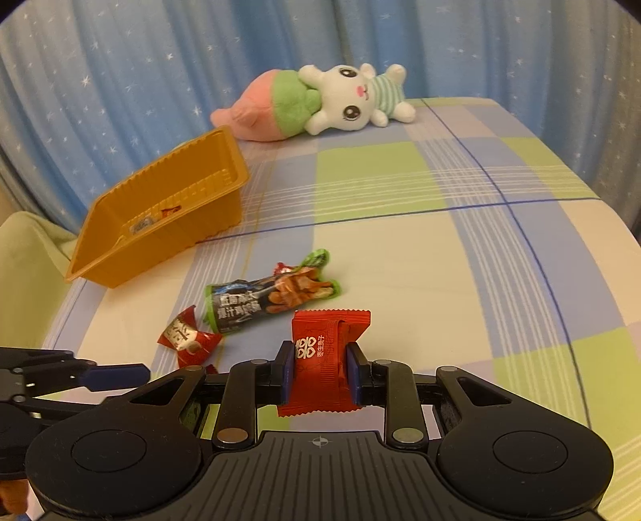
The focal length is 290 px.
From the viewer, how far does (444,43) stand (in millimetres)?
486

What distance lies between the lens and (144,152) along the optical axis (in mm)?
778

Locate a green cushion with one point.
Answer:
(23,241)

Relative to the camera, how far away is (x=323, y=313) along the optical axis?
15.5 cm

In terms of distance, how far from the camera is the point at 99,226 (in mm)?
388

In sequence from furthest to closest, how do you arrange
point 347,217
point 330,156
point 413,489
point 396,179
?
point 330,156
point 396,179
point 347,217
point 413,489

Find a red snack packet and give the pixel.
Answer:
[328,352]

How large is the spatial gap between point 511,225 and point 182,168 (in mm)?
478

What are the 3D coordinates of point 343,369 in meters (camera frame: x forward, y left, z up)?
(0.131, -0.011, -0.042)

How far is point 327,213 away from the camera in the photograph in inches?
13.39

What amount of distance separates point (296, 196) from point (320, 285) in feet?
0.550

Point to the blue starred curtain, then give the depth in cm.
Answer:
[120,80], 57.5 cm

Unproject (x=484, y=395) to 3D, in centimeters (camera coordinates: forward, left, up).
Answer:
(7.2, -4.7, -3.4)

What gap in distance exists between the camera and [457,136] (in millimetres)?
406

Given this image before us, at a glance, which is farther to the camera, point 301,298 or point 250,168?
point 250,168

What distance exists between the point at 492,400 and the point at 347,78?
19.72 inches

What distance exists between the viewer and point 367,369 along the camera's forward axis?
10.2 centimetres

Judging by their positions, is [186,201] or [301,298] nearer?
[301,298]

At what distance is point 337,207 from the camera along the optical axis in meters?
0.342

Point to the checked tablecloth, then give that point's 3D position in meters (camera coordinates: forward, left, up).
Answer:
[441,260], at (0.261, -0.112, 0.015)

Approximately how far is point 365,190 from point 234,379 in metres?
0.315
